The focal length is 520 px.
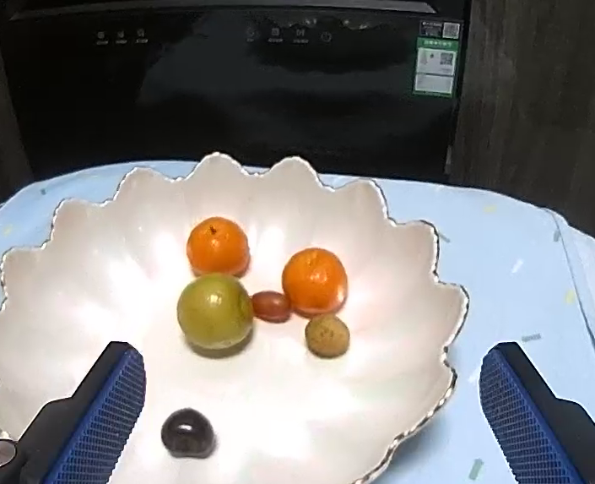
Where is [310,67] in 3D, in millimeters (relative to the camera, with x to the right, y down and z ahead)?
(13, -191, 545)

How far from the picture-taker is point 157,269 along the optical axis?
0.378 meters

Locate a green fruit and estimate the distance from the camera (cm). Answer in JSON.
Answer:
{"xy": [214, 314], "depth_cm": 30.4}

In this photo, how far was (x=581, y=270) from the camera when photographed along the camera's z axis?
0.362 metres

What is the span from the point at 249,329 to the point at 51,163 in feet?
1.724

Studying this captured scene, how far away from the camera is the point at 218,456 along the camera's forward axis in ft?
0.874

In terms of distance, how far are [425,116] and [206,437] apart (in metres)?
0.431

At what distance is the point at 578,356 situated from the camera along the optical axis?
0.307 m

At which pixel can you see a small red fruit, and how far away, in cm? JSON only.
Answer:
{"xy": [272, 306], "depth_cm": 34.0}

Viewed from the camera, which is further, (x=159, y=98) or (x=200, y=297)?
(x=159, y=98)

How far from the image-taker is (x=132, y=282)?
369mm

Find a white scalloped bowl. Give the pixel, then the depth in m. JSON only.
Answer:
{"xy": [69, 297], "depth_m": 0.335}

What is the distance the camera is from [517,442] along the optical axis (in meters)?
0.092

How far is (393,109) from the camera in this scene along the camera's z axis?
559 millimetres

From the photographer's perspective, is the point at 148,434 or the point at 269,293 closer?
the point at 148,434

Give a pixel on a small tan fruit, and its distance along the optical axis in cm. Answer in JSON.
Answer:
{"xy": [327, 335], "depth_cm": 31.2}

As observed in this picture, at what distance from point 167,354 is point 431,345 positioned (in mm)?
166

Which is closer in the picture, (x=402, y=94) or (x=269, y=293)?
(x=269, y=293)

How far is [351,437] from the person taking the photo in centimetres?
26.4

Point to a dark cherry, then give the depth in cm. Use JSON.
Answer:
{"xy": [187, 434], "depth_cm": 25.7}

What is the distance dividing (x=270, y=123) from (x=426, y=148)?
0.186 metres

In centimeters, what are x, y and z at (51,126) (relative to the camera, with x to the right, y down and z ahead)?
(-34.4, -15.5, 64.9)
